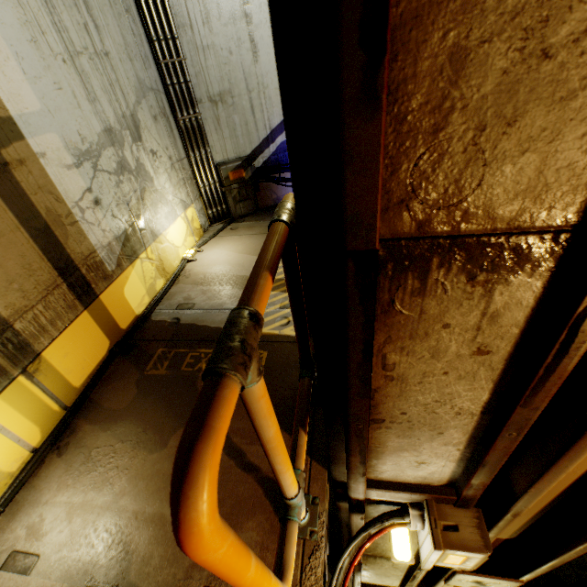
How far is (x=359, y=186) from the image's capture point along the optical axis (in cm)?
53

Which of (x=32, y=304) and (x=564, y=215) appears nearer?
(x=564, y=215)

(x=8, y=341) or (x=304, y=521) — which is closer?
(x=304, y=521)

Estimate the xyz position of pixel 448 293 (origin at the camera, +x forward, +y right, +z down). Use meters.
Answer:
(0.72, 0.38, 0.00)

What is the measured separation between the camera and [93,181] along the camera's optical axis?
2504 millimetres

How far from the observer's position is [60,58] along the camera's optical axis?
7.36ft

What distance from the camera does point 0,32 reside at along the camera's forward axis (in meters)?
1.85

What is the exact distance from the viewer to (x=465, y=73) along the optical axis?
0.46 meters

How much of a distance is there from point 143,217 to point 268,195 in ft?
7.27

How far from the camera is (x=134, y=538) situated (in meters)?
1.53

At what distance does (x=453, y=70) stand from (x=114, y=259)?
296cm

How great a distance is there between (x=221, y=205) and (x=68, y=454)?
141 inches

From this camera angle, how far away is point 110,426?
2.07m

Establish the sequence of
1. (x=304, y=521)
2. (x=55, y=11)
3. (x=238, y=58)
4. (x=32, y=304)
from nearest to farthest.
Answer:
(x=304, y=521) < (x=32, y=304) < (x=55, y=11) < (x=238, y=58)

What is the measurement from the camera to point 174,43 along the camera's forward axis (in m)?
3.33

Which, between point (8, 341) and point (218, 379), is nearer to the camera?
point (218, 379)

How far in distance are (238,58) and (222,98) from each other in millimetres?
502

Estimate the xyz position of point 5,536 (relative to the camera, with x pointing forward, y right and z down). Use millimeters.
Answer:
(1621, -1588, 1340)

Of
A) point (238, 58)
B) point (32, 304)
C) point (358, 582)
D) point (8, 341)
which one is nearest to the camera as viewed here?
point (8, 341)

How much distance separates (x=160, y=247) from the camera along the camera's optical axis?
11.1 feet

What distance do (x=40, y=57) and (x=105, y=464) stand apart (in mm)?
2845

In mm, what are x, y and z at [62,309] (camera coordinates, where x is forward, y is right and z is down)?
(2221, -1745, 121)

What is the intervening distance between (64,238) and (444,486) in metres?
2.94
